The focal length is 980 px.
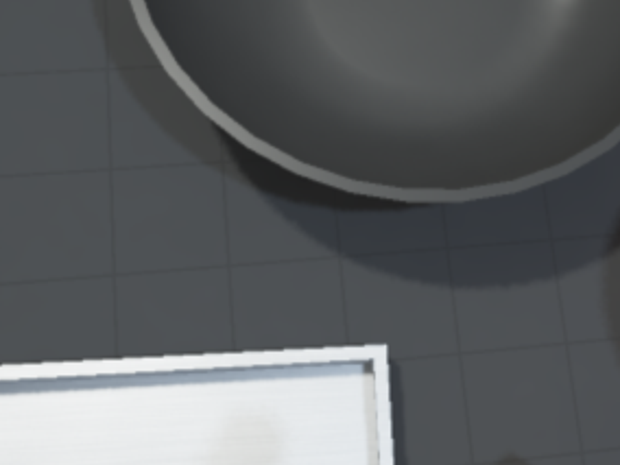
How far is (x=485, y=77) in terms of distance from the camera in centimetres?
27.1

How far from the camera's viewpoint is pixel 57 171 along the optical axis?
27.0cm

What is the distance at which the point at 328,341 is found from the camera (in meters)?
0.255

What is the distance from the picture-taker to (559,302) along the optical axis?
0.257 m

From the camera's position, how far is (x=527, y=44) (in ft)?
0.899

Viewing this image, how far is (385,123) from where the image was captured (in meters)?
0.267

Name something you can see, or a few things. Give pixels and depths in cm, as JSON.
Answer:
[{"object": "bowl", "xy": [420, 14], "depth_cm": 27.7}]

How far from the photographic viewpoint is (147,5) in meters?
0.243

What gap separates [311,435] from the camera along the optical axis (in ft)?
0.806
